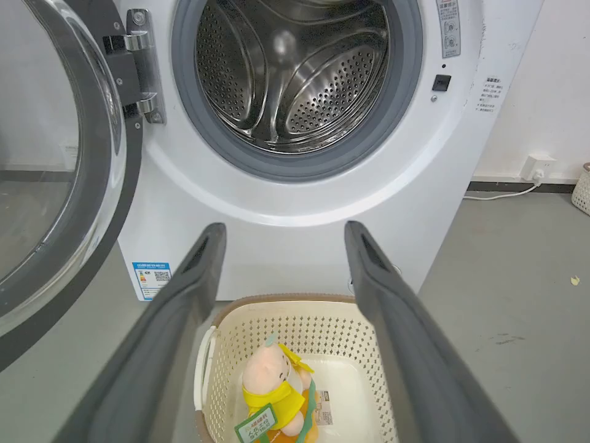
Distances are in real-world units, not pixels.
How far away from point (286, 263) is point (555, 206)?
44.61 inches

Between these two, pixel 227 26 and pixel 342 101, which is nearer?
pixel 227 26

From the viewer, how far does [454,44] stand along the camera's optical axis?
0.389m

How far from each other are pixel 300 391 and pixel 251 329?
138 mm

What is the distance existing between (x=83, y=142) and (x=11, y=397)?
0.498m

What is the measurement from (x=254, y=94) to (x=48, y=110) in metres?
0.550

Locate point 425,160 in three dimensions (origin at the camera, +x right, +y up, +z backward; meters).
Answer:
(0.207, 0.097, -0.475)

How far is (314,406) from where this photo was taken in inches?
18.13

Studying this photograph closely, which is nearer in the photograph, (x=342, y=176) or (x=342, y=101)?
(x=342, y=176)

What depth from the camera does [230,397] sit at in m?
0.443

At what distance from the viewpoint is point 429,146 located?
0.471 metres

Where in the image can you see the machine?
[300,184]

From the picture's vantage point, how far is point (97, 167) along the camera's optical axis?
0.291 m

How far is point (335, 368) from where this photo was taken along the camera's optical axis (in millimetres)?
560

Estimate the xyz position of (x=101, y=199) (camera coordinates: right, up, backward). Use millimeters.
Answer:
(-182, 21, -275)

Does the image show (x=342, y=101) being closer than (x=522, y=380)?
No

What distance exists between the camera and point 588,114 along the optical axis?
99.8 cm

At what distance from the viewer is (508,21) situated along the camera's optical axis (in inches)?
14.18
